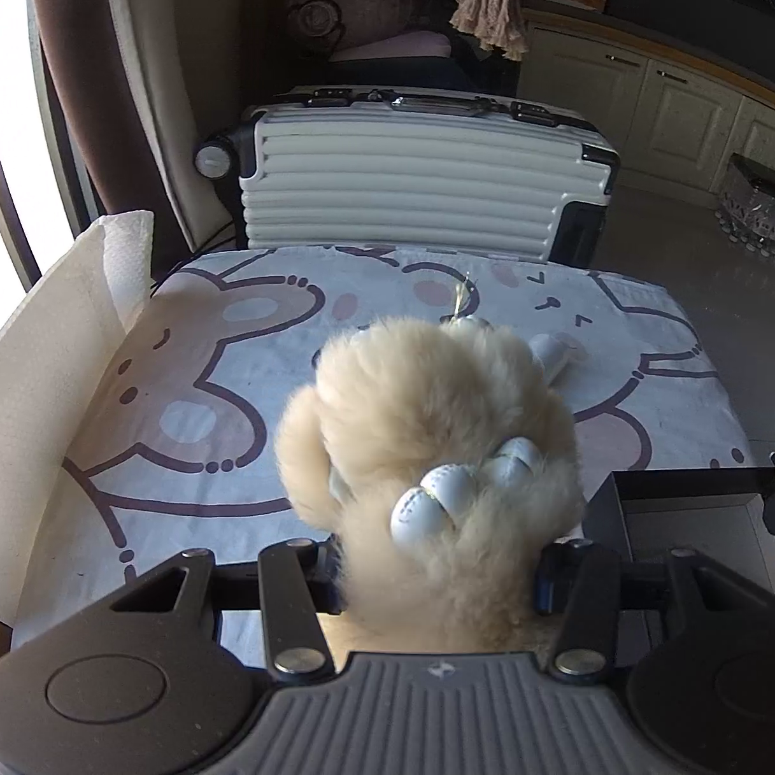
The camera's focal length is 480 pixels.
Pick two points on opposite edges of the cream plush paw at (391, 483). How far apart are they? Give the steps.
Real size ~ 8.0 cm
Opposite edges: (281, 481), (583, 489)
Size in the image = sqrt((583 - 281)**2 + (489 - 481)**2) = 302 px
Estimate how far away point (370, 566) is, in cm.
10.0
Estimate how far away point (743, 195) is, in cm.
111.6
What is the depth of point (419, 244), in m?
0.605
